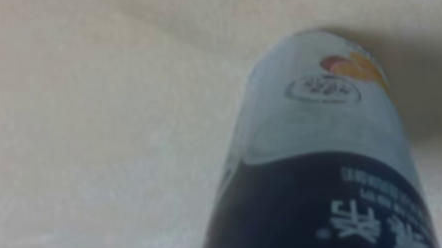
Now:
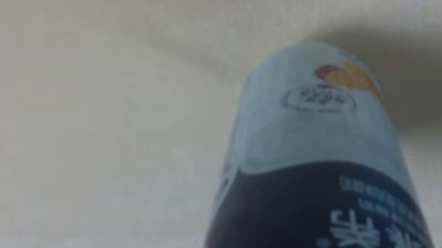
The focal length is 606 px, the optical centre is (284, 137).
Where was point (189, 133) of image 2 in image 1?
[171, 112]
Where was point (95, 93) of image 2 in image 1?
[64, 67]
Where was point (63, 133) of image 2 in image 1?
[30, 112]
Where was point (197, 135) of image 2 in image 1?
[180, 114]
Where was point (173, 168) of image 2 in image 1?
[154, 151]
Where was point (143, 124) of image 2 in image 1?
[119, 102]
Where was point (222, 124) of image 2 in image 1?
[208, 102]
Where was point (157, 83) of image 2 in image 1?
[133, 55]
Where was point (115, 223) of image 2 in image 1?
[92, 211]
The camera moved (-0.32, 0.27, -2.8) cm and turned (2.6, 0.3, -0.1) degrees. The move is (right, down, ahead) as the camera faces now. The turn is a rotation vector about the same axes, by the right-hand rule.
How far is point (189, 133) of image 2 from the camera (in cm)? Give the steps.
Same point in image 1: (171, 112)
Lens distortion: small
With the camera's turn undone = (171, 112) rotated by (-2.6, -0.3, 0.1) degrees = (168, 139)
Disparity in x = 168 - 189 = -21 px
Pixels from centre = 168 - 284 = -116 px
Depth = (focal length · move right - pixels from centre · move ahead) / disparity = (606 · (-0.32) - (-116) · (-2.8)) / (-21) = (-193.92 - 324.8) / (-21) = -518.72 / (-21) = 24.7 cm
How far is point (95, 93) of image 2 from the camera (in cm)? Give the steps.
Same point in image 1: (64, 67)
Lens distortion: small
With the camera's turn undone = (64, 67) rotated by (-2.6, -0.3, 0.1) degrees = (61, 94)
Disparity in x = 61 - 95 = -34 px
Pixels from centre = 61 - 284 = -223 px
Depth = (focal length · move right - pixels from centre · move ahead) / disparity = (606 · (-0.32) - (-223) · (-2.8)) / (-34) = (-193.92 - 624.4) / (-34) = -818.32 / (-34) = 24.1 cm
